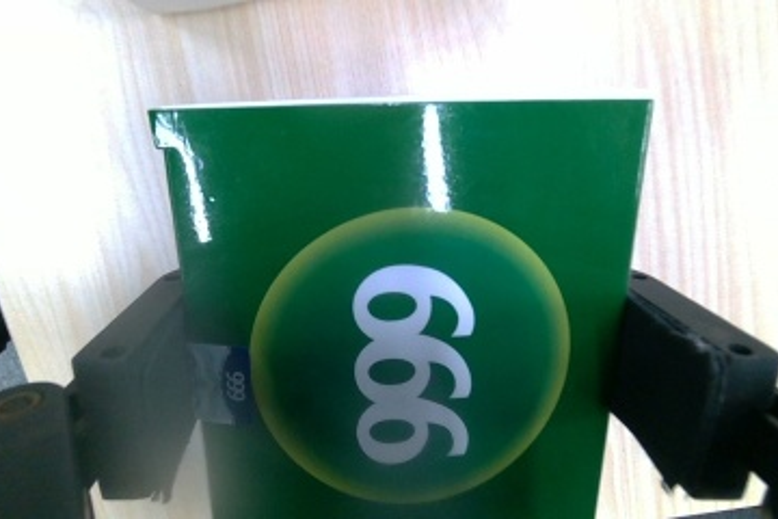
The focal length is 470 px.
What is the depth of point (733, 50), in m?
0.183
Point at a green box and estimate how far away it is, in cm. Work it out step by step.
Pixel: (405, 232)
Edges: (189, 309), (621, 309)
Apparent size = 621 - 189 = 432 px
Actual size ≈ 7.4 cm
Distance = focal length · actual size / apparent size = 470 · 7.4 / 432 = 8.1 cm
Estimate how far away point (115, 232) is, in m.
0.201
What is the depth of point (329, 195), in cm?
7.4
